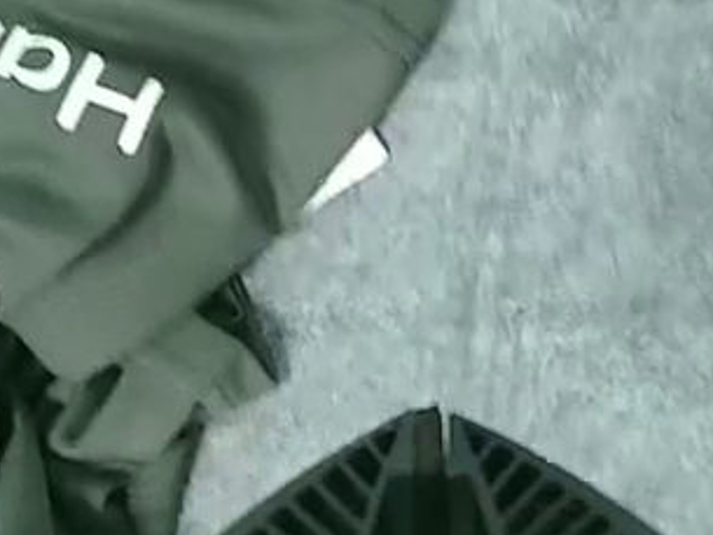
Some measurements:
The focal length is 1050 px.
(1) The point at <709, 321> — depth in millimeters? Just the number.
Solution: 246
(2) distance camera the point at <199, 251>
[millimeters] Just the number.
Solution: 255
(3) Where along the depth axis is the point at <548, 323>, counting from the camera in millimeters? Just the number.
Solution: 256
